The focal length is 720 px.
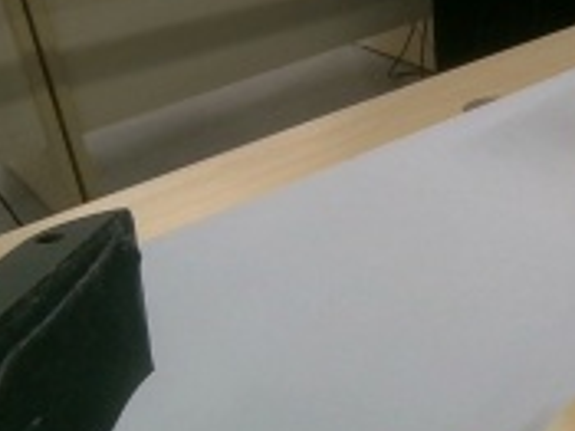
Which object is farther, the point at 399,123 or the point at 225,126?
the point at 225,126

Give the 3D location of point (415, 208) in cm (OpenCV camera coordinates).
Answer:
(7.3, -0.4, 39.6)

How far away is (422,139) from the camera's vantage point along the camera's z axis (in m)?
0.465

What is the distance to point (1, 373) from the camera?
6.7 centimetres

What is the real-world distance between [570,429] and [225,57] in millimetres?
1499

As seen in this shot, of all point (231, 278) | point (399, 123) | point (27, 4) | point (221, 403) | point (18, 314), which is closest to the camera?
point (18, 314)

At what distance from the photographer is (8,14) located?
135.7cm

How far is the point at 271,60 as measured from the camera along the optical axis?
171.1cm

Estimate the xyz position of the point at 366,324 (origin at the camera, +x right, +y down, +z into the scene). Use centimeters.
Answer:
(3.7, 4.9, 32.5)

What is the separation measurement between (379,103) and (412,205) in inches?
7.19

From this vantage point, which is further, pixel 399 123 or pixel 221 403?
pixel 399 123

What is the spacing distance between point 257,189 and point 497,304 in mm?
198

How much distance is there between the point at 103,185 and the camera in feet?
5.570

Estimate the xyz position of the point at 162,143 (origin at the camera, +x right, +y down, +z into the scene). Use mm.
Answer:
(-296, -179, 1816)

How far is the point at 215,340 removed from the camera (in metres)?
0.329

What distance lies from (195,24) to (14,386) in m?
1.573

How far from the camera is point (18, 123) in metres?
1.453

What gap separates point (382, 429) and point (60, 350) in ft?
0.714

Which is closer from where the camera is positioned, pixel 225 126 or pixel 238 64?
pixel 238 64

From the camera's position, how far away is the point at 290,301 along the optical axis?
0.345 metres

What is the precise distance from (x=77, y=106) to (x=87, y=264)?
4.941ft

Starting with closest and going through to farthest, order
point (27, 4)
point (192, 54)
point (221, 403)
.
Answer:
point (221, 403) → point (27, 4) → point (192, 54)

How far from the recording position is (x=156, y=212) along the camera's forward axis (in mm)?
465
